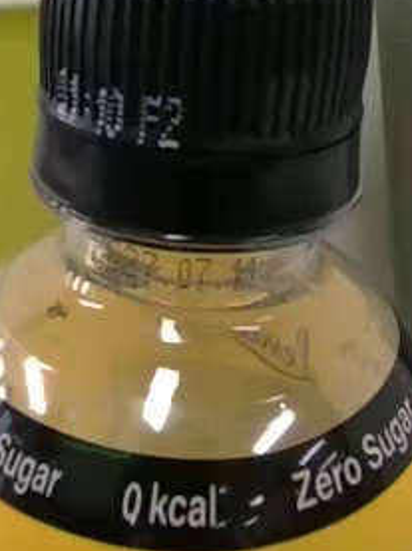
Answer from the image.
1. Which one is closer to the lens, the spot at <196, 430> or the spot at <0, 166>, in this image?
the spot at <196, 430>
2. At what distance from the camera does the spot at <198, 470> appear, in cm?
11.4 centimeters
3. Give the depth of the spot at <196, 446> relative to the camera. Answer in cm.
11.5 centimeters
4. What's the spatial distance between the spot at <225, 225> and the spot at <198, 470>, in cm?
3.5 centimeters
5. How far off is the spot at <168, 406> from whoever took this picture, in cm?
11.6 centimeters
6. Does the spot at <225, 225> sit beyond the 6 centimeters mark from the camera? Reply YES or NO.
YES
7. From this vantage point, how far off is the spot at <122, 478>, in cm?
11.4 centimeters
